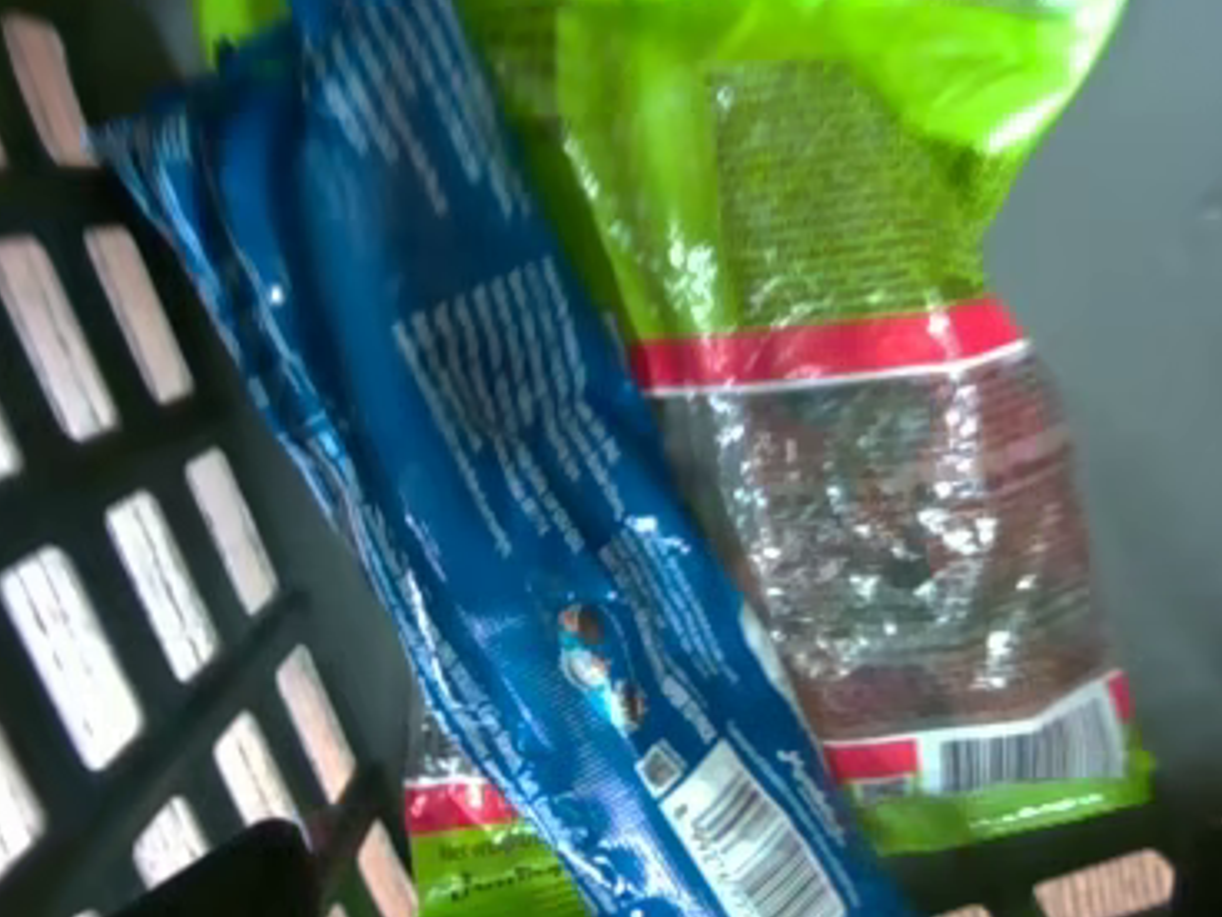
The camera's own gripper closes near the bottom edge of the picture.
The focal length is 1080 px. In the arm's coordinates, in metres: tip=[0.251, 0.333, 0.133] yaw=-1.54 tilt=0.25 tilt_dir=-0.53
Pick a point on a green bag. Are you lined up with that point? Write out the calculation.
Green bag: pixel (881, 400)
Where the gripper would land: (652, 597)
Offset right in the picture ~ 0.037 m
Offset up in the picture ~ 0.029 m
Picture right, in the arm's axes = (cos(yaw), sin(yaw)) = (cos(-1.54), sin(-1.54)) = (0.031, -1.000)
Picture up, in the arm's axes = (-sin(yaw), cos(yaw)) = (1.000, 0.031)
Move = offset right * picture right + offset up * picture up = 0.037 * (0.031, -1.000) + 0.029 * (1.000, 0.031) = (0.030, -0.036) m
Target = tip + move = (0.251, 0.333) + (0.030, -0.036) = (0.281, 0.297) m
Distance to move = sqrt(0.030**2 + (-0.036)**2) = 0.047 m
Lined up (within 0.02 m)? 0.047 >= 0.02, so no
